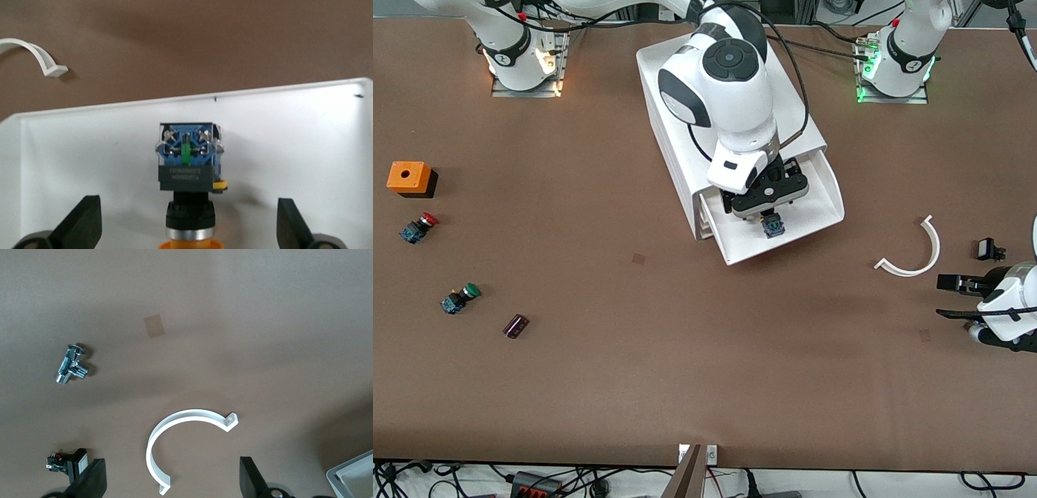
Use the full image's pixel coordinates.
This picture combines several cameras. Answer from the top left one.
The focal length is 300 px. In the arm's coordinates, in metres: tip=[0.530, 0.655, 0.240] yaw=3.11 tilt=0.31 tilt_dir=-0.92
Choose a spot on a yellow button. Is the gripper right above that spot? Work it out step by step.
Yellow button: pixel (187, 205)
Spot straight below the gripper: (198, 197)
Error right in the picture ≈ -0.007 m
Error up in the picture ≈ -0.004 m
Picture right, in the arm's axes = (cos(yaw), sin(yaw)) = (cos(3.11), sin(3.11)) = (-1.000, 0.032)
Picture up, in the arm's axes = (-sin(yaw), cos(yaw)) = (-0.032, -1.000)
Move = error right · picture right + error up · picture up = -0.007 · (-1.000, 0.032) + (-0.004) · (-0.032, -1.000) = (0.007, 0.004) m
Goal = tip + move = (0.530, 0.655) + (0.007, 0.004) = (0.537, 0.659) m
Length of the move = √(0.007² + 0.004²) = 0.008 m
Lined up (within 0.02 m)? 0.008 < 0.02, so yes
